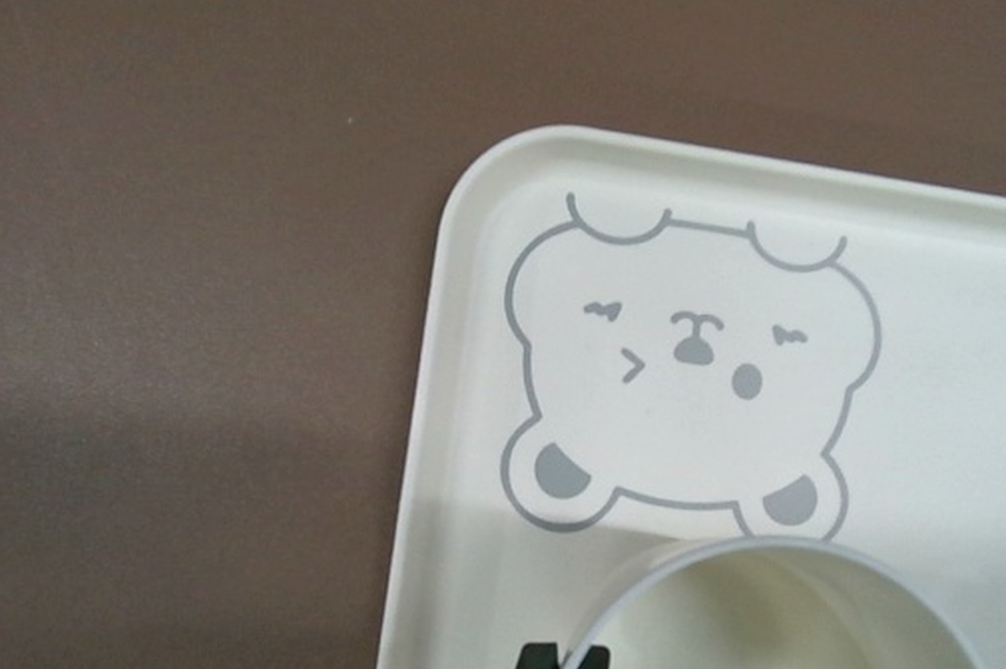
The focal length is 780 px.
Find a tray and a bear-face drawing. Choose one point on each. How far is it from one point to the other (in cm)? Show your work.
Tray: at (973, 389), depth ≈ 21.5 cm
Bear-face drawing: at (698, 359), depth ≈ 20.8 cm
Gap in the image plane ≈ 7.8 cm
Depth gap = 21.5 − 20.8 = 0.7 cm
Total distance = √(gap in the image plane² + depth gap²) = √(7.8² + 0.7²) = 7.8 cm
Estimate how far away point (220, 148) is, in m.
0.205
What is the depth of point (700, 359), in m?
0.208
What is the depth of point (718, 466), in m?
0.207
